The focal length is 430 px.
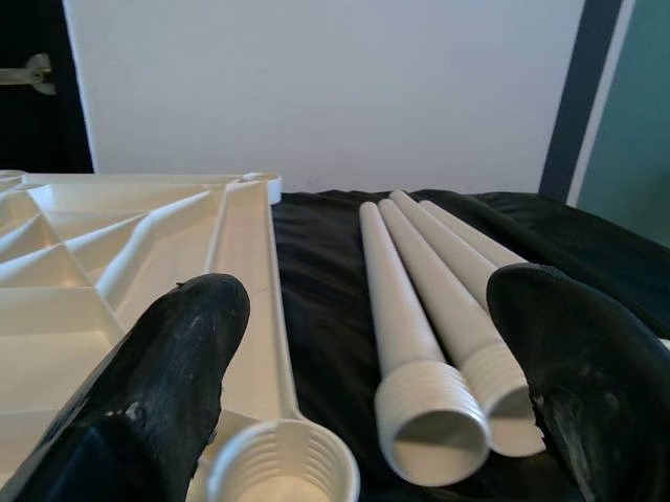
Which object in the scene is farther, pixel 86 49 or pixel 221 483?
pixel 86 49

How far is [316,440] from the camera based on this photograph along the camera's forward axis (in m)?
0.161

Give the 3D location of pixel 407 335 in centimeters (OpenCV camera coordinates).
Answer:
(4.2, 5.2, 24.0)

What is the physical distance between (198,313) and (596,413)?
68 mm

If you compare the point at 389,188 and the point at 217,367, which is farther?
the point at 389,188

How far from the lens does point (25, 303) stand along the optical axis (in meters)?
0.265

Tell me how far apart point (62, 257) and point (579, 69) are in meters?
0.783

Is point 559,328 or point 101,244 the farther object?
point 101,244

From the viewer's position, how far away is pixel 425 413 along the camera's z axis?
0.586ft

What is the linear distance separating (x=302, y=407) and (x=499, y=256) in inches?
8.74

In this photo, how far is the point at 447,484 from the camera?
0.580ft

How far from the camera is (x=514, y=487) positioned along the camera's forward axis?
0.177 metres

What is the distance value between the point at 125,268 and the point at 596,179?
80.9cm

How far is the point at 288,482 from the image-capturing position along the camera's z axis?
15.5 centimetres

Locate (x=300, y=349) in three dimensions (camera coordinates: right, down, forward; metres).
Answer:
(-0.020, 0.066, 0.264)

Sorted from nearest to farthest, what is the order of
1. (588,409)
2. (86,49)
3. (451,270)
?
(588,409) → (451,270) → (86,49)

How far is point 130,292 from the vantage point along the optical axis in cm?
30.1

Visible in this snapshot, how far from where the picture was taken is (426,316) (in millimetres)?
288

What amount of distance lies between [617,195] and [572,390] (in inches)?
35.27

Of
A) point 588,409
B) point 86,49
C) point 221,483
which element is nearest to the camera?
point 588,409

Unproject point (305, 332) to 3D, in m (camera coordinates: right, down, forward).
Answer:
(-0.019, 0.059, 0.285)

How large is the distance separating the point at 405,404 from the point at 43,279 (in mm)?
275

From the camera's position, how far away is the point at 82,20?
0.602 metres
